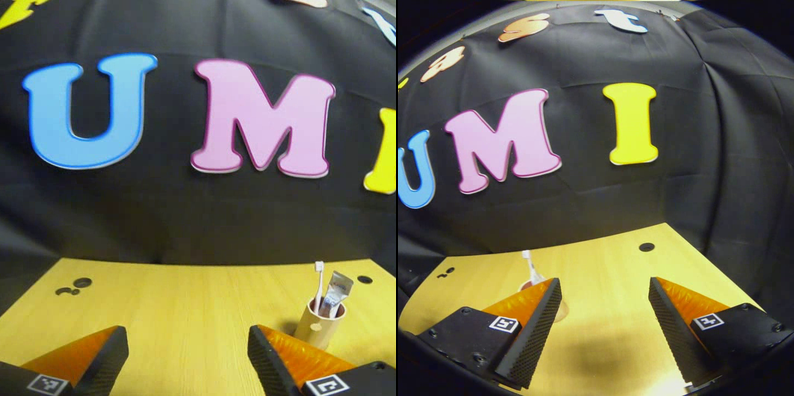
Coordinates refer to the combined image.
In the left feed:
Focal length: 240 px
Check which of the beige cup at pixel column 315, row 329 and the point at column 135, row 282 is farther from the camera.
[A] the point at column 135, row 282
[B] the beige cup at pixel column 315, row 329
A
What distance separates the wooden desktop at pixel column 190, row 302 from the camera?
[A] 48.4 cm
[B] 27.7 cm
A
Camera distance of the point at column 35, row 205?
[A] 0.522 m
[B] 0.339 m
A
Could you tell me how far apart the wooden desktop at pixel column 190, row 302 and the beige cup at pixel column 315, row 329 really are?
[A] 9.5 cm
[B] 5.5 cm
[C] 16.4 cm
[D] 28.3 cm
D
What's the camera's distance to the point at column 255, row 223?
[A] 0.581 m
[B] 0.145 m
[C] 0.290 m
A
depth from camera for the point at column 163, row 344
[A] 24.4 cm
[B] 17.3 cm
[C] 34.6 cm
C
